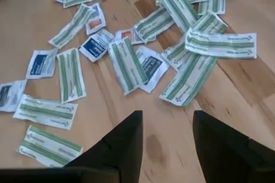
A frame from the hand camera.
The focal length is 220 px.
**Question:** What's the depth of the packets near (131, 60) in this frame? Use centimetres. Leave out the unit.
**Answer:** 29.5

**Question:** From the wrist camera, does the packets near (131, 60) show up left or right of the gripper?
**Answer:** left

